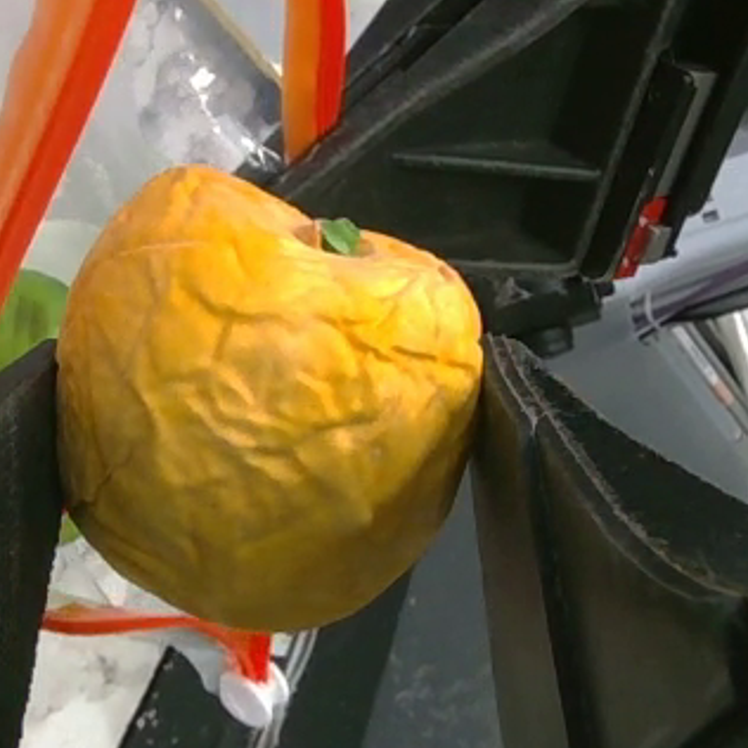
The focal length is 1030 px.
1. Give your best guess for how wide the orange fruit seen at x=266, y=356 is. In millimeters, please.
Approximately 52 millimeters
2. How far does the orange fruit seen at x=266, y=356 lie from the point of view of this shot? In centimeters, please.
Approximately 11.3 centimeters
